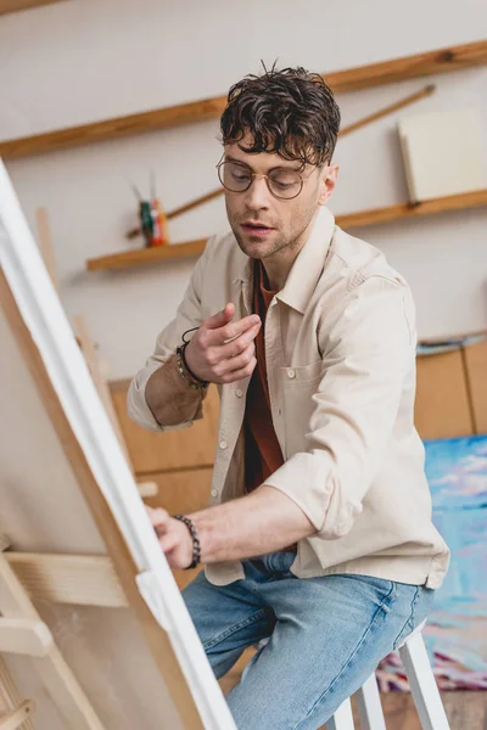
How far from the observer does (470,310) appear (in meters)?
3.52

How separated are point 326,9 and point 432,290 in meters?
1.10

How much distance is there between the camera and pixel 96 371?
3.52 metres

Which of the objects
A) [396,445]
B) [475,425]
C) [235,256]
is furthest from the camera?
[475,425]

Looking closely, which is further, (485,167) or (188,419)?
(485,167)

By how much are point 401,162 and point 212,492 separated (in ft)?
7.10

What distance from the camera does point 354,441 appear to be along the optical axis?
1.24 metres

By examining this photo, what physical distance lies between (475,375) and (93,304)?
1.57 m

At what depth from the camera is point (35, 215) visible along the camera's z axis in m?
3.81

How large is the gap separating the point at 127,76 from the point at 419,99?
113cm

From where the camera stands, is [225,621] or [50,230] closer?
[225,621]

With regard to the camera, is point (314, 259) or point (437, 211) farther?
point (437, 211)

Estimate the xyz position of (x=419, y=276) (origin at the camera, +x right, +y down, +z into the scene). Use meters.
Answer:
(0.66, -0.33, 3.55)

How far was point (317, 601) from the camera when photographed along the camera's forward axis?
4.63 ft

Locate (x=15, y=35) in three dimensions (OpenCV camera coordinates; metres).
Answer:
(-0.91, -1.31, 3.74)

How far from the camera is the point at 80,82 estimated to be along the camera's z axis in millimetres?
3721

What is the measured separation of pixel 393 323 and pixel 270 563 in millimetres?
473

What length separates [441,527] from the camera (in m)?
2.56

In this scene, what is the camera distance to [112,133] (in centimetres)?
361

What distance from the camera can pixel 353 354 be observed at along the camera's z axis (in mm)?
1345

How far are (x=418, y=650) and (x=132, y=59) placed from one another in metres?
2.76

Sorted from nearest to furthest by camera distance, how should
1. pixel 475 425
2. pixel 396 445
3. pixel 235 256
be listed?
1. pixel 396 445
2. pixel 235 256
3. pixel 475 425

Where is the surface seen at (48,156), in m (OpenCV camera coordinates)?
(-0.79, -0.85, 3.81)
